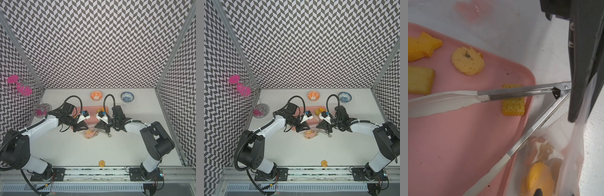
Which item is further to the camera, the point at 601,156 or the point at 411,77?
the point at 411,77

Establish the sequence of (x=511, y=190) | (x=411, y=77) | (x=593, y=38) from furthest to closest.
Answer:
(x=411, y=77) > (x=511, y=190) > (x=593, y=38)

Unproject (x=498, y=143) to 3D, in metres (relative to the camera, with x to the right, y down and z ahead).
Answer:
(-0.008, 0.061, 0.202)

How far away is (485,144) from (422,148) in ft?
0.240

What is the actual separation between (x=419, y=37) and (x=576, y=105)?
253 mm

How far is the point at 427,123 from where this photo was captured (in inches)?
8.59

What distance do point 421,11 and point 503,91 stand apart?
0.197m

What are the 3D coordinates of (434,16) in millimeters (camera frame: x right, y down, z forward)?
(-111, -125, 294)

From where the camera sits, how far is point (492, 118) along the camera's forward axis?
217mm

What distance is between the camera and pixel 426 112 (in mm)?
224

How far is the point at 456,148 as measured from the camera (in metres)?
0.203

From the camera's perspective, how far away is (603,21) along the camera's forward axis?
2.67 inches

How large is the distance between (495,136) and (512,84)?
79mm

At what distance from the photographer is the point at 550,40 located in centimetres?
28.0

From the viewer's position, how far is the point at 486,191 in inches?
7.04

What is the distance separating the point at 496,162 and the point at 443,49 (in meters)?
0.185

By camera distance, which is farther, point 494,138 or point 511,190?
point 494,138

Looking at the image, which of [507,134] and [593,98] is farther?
[507,134]

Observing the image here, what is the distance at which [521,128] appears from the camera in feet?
0.661

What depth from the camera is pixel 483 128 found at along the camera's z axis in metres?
0.212

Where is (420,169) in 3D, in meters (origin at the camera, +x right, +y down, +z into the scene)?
(-0.097, 0.081, 0.196)

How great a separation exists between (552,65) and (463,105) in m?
0.165

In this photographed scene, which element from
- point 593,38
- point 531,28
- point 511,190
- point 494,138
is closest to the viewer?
point 593,38
